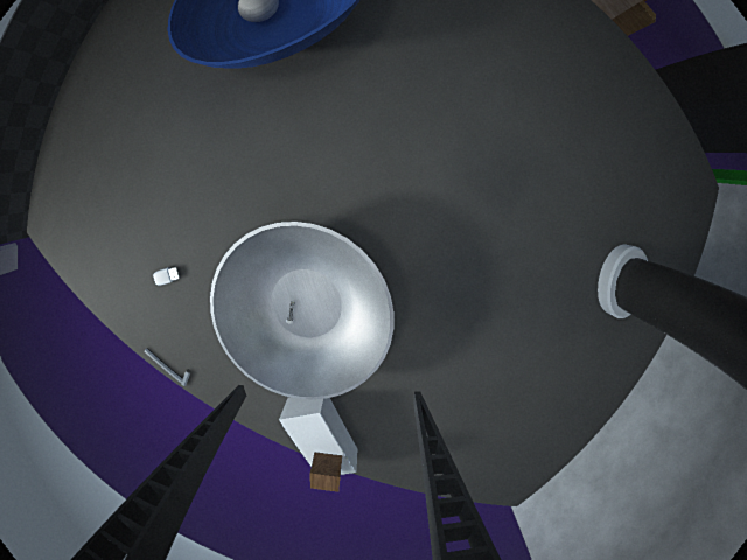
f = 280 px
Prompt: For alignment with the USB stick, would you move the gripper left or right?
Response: left

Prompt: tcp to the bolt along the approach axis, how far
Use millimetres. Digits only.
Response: 148

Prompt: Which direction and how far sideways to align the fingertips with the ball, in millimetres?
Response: left by 88

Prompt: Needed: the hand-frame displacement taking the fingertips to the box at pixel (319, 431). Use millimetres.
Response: left by 38, down by 146 and forward by 113

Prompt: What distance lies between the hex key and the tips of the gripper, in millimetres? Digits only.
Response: 305

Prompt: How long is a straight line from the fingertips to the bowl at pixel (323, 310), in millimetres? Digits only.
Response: 159

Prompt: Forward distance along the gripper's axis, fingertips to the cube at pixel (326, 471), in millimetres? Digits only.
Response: 86

